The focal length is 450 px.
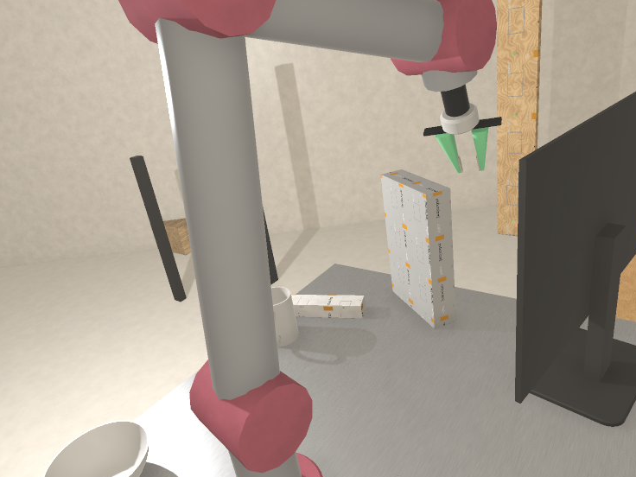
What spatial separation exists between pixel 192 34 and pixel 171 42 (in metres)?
0.02

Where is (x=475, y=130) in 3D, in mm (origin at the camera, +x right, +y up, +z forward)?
(265, 182, 754)

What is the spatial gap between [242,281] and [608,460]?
0.59 m

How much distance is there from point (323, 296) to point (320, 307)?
0.04m

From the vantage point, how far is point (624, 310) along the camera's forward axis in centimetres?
199.6

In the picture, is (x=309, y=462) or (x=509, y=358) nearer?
(x=309, y=462)

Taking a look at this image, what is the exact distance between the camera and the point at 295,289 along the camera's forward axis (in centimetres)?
285.2

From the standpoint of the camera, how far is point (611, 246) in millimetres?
669

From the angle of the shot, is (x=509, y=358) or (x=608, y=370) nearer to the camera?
(x=608, y=370)

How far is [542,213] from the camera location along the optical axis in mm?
525

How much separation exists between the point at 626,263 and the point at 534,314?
16.81 inches

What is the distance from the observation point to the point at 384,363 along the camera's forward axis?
914 millimetres

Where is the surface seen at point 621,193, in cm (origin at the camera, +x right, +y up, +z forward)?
(50.2, 7.5, 73.7)

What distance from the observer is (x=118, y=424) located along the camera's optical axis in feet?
2.63

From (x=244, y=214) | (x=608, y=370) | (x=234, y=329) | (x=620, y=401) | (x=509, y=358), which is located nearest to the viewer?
(x=244, y=214)

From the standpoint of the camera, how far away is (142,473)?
76.3 cm

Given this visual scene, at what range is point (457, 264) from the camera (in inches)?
110.65

